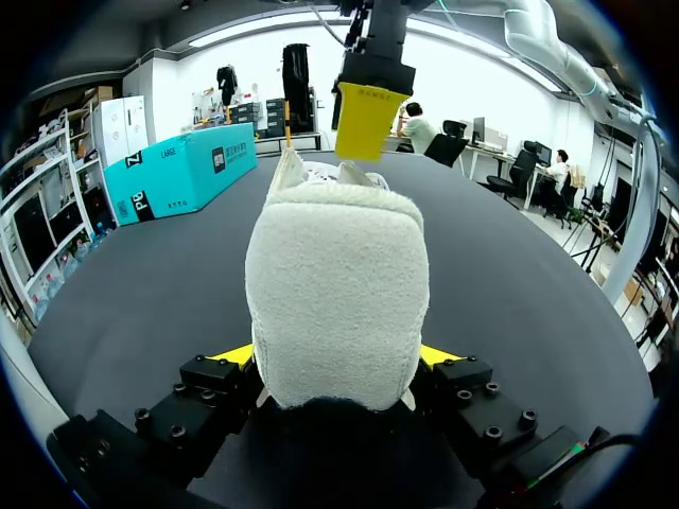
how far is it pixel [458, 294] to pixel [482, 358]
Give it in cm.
7.2 centimetres
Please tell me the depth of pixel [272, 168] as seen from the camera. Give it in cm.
63.2 centimetres
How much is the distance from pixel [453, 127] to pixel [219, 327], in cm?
228.5 centimetres
